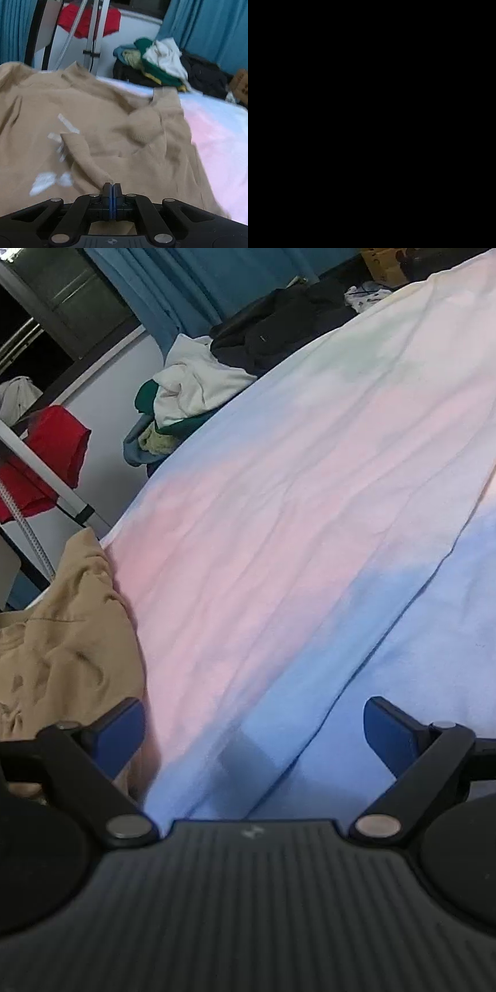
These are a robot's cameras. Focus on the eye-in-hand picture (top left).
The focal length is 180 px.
What is the distance between the camera and the cardboard box located at (x=247, y=88), in cm? Leave out the unit.
126.6
What is the distance between the camera and the tan sweatshirt located at (x=0, y=132), in cm? Leave out the unit.
18.7
What is the distance between the camera and the pastel bedsheet located at (x=235, y=146), in cm? Leave out the unit.
32.5
What is the distance between the camera and the spot at pixel (x=21, y=86), in cm? Leave out the unit.
25.9
What is the distance between the camera and the spot at pixel (x=140, y=171), in cm? Leave out the unit.
17.8
What is the distance between the camera and the spot at pixel (x=173, y=185), in cm? Leave out the unit.
17.0
Tell me by how much the spot at pixel (x=96, y=40) is farther from the camera than the spot at pixel (x=81, y=162). [cm] Leave out the unit.
67.1
What depth would a depth sensor at the camera report for the spot at pixel (x=198, y=113), in cm? Leave out the unit.
37.1
